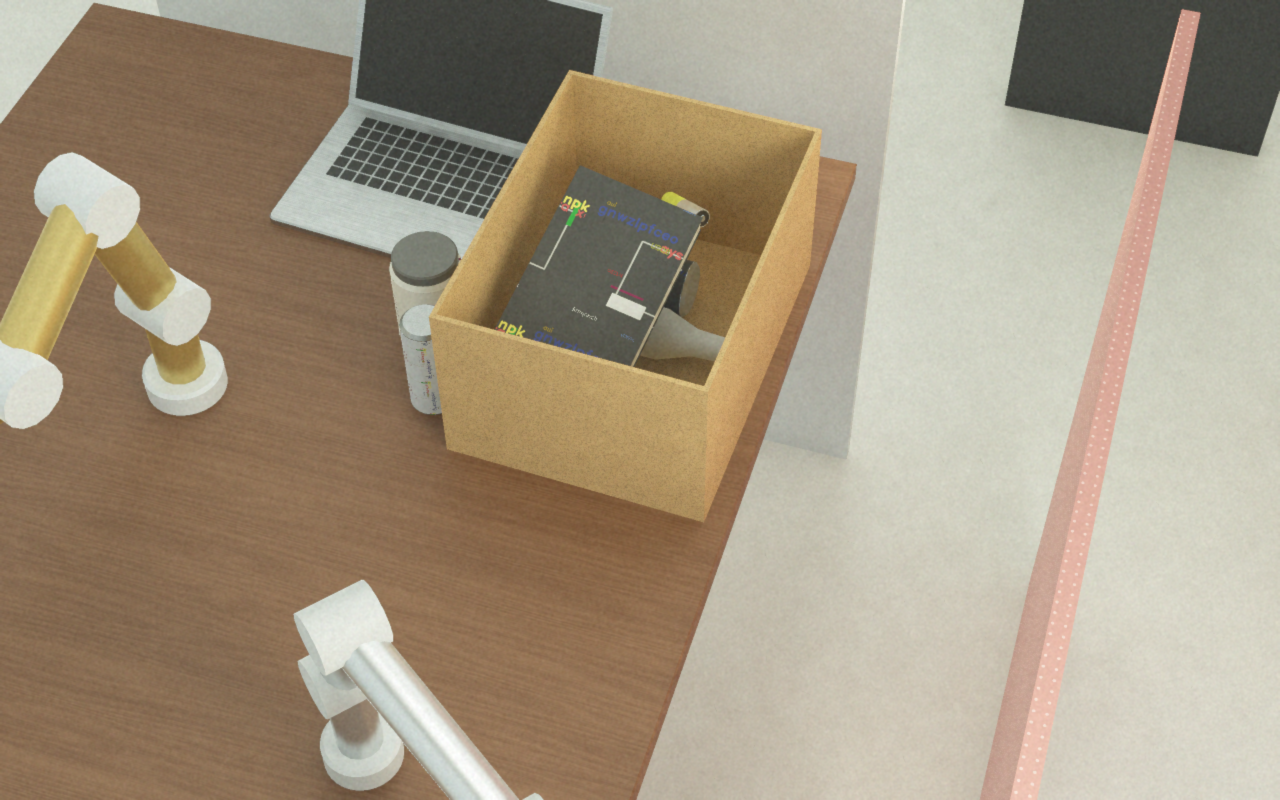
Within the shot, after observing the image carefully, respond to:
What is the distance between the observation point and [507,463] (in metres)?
2.11

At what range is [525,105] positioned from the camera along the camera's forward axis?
7.852 ft

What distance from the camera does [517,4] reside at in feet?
7.71

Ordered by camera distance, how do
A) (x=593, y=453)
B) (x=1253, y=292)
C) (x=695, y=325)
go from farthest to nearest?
1. (x=1253, y=292)
2. (x=695, y=325)
3. (x=593, y=453)

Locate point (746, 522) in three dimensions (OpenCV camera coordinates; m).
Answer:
(0.169, 0.194, 3.048)

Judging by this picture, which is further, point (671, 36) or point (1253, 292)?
point (1253, 292)

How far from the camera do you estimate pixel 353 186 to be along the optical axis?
2378mm

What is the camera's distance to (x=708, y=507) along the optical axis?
2.07m

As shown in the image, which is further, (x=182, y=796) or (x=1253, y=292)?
(x=1253, y=292)

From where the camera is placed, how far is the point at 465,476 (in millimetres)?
2108

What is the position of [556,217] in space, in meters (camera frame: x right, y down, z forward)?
(-0.091, -0.200, 2.107)

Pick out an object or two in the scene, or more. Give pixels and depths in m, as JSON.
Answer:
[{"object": "laptop", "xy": [438, 115], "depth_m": 2.438}]

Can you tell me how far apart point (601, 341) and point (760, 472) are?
1092mm

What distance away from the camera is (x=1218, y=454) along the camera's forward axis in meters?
3.13

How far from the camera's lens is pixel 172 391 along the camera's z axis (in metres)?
2.14

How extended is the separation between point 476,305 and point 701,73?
0.67 metres

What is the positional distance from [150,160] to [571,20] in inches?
22.24

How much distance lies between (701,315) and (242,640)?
2.139ft
